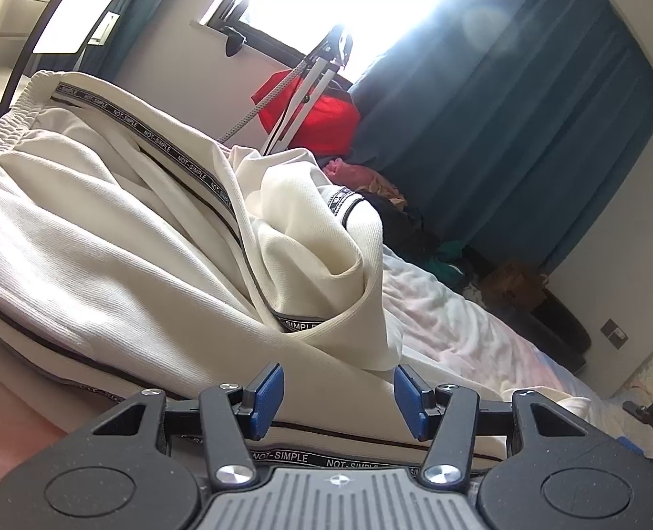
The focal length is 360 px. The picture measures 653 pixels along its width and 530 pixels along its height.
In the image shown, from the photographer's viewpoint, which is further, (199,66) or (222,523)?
(199,66)

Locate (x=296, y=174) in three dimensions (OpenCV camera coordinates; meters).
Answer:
(-0.027, -0.081, 0.310)

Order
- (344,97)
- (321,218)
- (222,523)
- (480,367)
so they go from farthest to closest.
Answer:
(344,97) → (480,367) → (321,218) → (222,523)

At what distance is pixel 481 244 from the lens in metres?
1.803

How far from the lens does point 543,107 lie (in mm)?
1449

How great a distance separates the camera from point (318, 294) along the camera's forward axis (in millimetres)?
235

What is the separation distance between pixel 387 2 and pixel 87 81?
1.647 metres

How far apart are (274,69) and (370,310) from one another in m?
1.543

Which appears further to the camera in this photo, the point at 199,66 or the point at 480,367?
the point at 199,66

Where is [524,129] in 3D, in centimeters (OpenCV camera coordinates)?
(100.2, -70.9, 151.2)

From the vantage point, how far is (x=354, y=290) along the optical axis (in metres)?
0.226

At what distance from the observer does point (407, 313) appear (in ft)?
1.734

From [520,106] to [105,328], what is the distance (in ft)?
6.195

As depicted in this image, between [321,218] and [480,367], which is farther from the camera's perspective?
[480,367]

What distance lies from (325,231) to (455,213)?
5.329 feet

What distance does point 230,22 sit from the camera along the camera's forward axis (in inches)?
55.31

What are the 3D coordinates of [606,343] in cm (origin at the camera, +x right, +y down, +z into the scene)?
(142.8, 38.6, 135.5)

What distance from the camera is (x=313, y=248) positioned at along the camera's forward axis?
0.807 feet

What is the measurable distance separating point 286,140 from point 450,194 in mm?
887

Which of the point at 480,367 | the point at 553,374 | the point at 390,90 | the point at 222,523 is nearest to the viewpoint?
the point at 222,523

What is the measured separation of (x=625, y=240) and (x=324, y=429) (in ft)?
6.985

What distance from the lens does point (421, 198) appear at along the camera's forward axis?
1686 millimetres

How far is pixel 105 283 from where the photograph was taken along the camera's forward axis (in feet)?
0.528
